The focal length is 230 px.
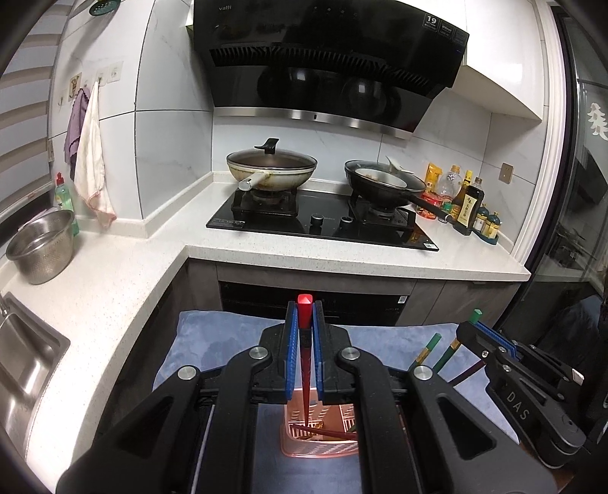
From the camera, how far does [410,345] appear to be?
43.6 centimetres

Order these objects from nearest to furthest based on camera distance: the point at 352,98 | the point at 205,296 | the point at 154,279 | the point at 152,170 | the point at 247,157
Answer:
the point at 154,279 < the point at 152,170 < the point at 205,296 < the point at 247,157 < the point at 352,98

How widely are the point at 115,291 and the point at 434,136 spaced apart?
4.504ft

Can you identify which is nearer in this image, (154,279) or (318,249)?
(154,279)

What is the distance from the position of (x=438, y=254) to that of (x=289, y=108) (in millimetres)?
802

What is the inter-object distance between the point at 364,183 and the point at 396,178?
209 mm

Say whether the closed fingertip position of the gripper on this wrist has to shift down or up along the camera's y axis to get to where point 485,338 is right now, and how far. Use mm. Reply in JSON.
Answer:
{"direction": "down", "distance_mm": 33}

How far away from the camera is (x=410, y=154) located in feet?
3.312

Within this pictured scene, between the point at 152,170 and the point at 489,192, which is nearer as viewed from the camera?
the point at 152,170

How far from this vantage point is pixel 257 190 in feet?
2.742

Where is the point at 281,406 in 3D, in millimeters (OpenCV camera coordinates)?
(-38, 256, 311)

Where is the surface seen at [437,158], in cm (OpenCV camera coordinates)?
(68.7, -45.7, 101.0)

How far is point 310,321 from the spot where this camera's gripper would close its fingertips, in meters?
0.015

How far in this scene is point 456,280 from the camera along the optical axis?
2.169 ft

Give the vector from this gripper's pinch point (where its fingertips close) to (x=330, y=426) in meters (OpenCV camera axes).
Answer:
(0.036, 0.220, 0.127)

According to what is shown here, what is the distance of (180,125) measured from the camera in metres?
0.646

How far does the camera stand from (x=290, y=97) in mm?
802

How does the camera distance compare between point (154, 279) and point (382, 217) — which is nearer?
point (154, 279)

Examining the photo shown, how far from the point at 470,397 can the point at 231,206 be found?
2.849 ft

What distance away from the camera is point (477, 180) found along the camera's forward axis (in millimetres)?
793

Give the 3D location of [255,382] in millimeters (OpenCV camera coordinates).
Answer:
(-16, 44, 66)

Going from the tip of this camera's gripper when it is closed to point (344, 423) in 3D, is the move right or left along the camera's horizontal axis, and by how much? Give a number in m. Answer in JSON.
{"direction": "right", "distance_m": 0.052}

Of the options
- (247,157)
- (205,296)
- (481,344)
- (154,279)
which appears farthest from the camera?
(247,157)

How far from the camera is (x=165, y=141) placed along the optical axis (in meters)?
0.582

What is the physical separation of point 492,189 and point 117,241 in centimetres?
164.2

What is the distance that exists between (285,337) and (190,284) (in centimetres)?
65.5

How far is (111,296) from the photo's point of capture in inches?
14.06
